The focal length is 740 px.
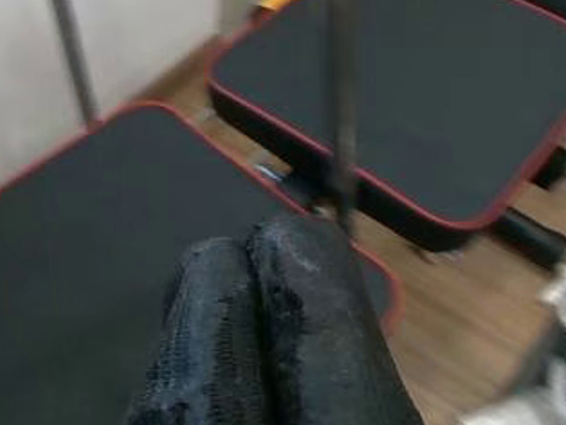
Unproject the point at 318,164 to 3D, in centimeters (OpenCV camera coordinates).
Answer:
(2.9, -4.1, 62.3)

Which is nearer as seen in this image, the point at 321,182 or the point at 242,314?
the point at 242,314

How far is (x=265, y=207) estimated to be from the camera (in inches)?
22.04

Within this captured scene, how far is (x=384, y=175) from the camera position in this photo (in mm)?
602

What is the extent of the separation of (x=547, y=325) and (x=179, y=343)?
42.58 inches

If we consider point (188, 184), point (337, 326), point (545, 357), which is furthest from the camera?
point (545, 357)

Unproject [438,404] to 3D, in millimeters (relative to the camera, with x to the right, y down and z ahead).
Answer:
(201, 249, 999)

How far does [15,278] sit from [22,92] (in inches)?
20.32

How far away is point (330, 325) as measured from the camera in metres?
0.073

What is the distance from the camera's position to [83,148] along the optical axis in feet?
1.898

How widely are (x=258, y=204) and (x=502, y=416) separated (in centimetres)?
57.5

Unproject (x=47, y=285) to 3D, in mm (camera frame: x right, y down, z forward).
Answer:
(-166, 52, 505)

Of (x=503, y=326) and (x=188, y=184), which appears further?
(x=503, y=326)

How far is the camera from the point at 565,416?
38.97 inches

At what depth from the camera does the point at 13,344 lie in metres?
0.478

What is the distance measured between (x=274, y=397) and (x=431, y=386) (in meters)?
0.985

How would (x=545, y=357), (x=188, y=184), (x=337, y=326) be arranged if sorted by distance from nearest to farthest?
(x=337, y=326) → (x=188, y=184) → (x=545, y=357)

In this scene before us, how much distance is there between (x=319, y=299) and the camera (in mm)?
76

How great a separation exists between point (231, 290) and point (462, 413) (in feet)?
3.198

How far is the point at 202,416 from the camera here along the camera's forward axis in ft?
0.223

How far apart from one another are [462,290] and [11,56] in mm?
718

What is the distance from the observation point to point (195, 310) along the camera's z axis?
0.078 meters

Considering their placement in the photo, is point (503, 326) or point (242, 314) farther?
point (503, 326)
